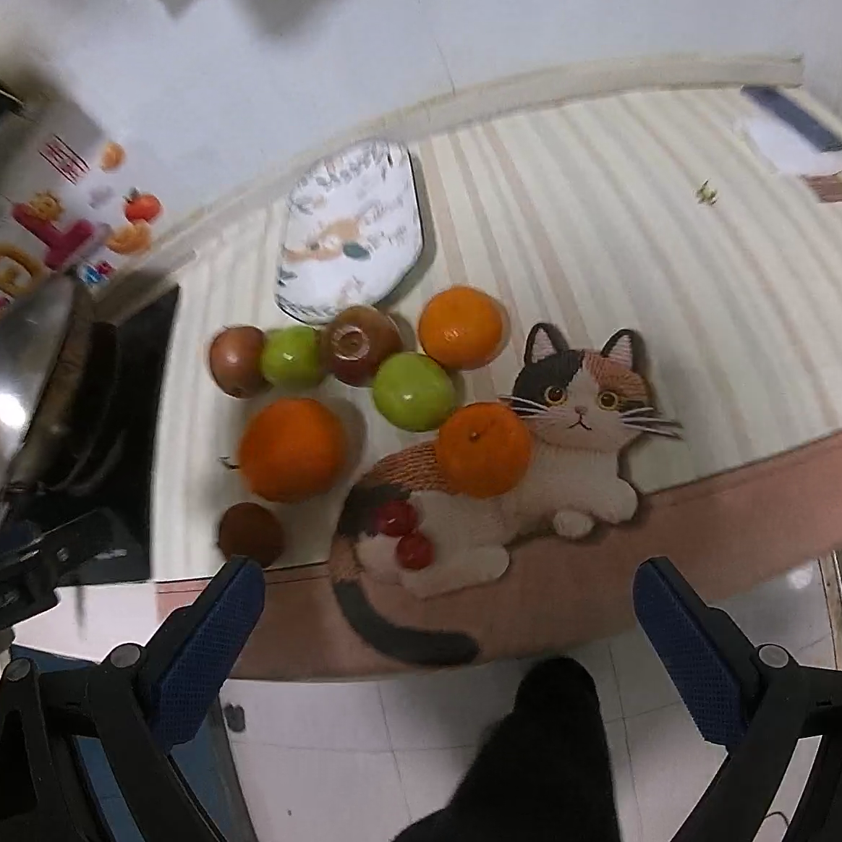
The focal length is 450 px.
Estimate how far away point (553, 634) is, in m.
0.254
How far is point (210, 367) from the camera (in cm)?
36.8
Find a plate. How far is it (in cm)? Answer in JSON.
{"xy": [351, 239], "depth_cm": 43.4}
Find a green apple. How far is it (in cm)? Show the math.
Location: (416, 396)
Endpoints: (388, 420), (437, 363)
Size in the image = sqrt((437 - 388)^2 + (420 - 363)^2) = 75 px
Actual size ≈ 5.2 cm
Depth = focal length * actual size / size in the image = 450 * 5.2 / 75 = 31.2 cm
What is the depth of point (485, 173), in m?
0.430
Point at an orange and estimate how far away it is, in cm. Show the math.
Location: (485, 441)
Endpoints: (441, 471), (527, 428)
Size in the image = sqrt((527 - 441)^2 + (471 - 428)^2) = 96 px
Actual size ≈ 6.2 cm
Depth = focal length * actual size / size in the image = 450 * 6.2 / 96 = 29.1 cm
